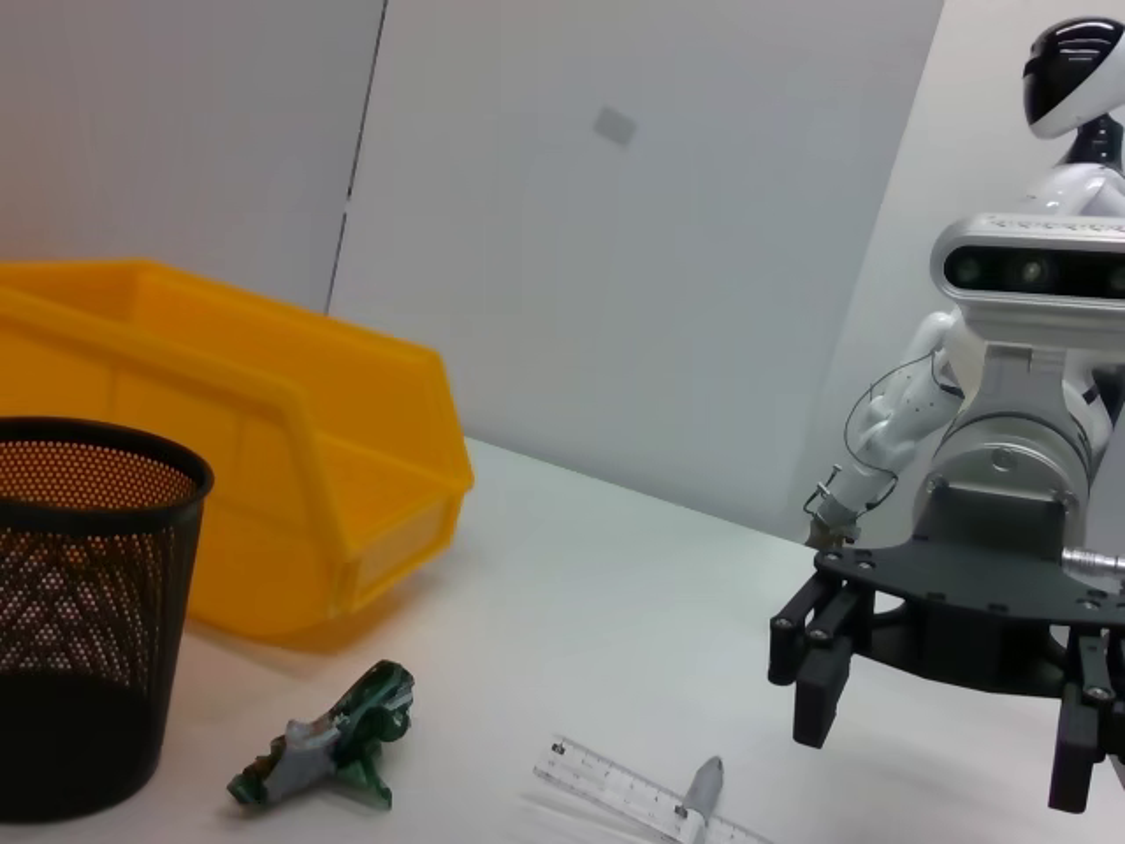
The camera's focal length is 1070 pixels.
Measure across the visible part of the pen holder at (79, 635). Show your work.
True size ≈ 12.7 cm
Edge pixels: (107, 424), (107, 807)
Size in the image = 807 − 424 = 383 px
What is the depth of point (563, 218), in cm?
85.1
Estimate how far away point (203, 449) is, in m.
0.45
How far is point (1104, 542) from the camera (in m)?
1.98
